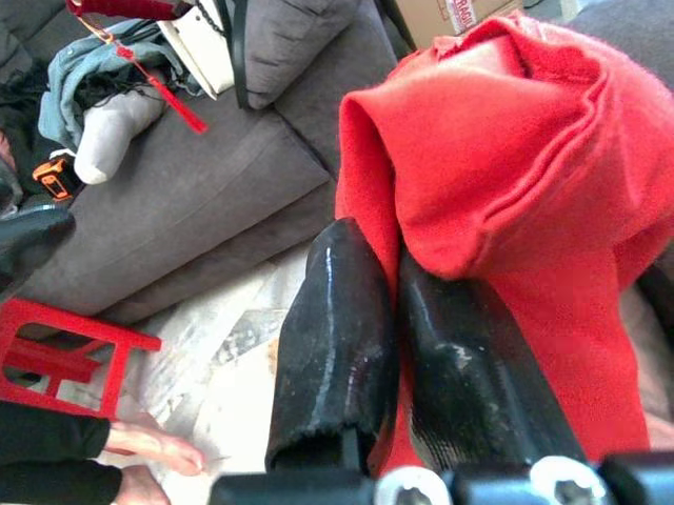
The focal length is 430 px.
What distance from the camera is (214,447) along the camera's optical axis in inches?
36.82

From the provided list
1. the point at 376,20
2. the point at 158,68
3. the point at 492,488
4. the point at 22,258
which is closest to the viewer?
the point at 492,488

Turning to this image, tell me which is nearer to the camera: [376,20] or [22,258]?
[22,258]

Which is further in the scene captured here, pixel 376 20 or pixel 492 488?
pixel 376 20

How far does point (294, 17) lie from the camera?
0.617 m

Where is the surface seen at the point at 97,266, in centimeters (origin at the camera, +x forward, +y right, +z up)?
(98.5, -55.0, -5.0)

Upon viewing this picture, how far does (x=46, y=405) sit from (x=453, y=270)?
3.458 ft

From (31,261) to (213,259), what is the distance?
86.9cm

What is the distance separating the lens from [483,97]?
0.061 m

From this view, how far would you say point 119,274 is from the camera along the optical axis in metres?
1.000

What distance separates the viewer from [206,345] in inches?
44.21

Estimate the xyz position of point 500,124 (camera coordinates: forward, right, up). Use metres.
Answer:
(0.060, 0.023, 0.017)

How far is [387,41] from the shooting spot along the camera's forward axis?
706 mm

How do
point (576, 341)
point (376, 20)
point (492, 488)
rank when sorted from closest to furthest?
1. point (492, 488)
2. point (576, 341)
3. point (376, 20)

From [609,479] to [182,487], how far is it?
1.080 m

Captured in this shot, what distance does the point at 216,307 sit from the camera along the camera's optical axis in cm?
118.4

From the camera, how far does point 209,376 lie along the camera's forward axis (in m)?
1.059

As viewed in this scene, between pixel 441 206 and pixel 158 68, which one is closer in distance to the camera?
pixel 441 206

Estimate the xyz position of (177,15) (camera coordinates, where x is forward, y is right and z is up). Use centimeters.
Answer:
(76.6, -28.4, 41.3)

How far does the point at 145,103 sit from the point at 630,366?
982 mm

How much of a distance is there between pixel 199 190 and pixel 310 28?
1.256 ft

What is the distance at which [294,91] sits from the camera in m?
0.730

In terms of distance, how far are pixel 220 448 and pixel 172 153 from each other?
25.09 inches
